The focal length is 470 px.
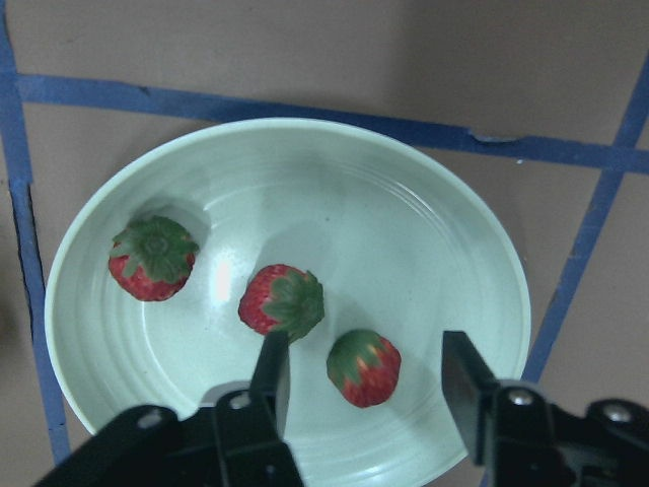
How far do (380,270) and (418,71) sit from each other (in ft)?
0.27

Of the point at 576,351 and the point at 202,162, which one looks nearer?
the point at 202,162

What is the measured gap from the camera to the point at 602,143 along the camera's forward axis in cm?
18.7

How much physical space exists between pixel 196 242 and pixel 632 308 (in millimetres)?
201

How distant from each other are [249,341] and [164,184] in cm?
8.3

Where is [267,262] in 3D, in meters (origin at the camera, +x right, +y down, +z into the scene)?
(-0.028, 0.008, 0.200)

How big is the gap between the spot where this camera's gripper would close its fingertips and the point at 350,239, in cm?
5.5

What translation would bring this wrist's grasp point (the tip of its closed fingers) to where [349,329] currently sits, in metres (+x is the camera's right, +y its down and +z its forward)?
(-0.004, 0.001, 0.057)

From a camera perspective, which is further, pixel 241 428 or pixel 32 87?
pixel 32 87

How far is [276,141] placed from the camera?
0.537 ft

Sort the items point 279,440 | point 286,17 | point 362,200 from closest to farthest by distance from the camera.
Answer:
point 279,440 → point 286,17 → point 362,200

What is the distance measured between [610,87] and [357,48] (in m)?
0.10

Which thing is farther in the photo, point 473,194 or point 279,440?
point 473,194

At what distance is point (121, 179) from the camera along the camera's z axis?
161 millimetres

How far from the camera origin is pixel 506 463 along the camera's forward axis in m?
0.08

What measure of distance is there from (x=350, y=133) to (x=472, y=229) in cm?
6.2

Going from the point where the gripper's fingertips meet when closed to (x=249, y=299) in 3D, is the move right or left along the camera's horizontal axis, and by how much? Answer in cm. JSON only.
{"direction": "left", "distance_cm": 4.2}

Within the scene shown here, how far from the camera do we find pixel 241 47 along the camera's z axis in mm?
167

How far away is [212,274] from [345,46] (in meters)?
0.10

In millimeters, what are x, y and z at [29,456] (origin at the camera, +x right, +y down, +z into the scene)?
(-162, 115, 253)

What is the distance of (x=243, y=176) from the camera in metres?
0.18

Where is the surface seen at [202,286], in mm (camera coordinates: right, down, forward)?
(-56, 19, 203)

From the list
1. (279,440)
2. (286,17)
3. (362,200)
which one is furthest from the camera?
(362,200)

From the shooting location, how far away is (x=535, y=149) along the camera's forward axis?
0.614 feet

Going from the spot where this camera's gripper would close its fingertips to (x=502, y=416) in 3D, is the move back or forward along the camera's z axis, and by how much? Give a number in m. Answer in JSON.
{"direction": "back", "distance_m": 0.057}

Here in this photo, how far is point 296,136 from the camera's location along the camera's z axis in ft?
0.53

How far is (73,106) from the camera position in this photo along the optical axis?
0.573 ft
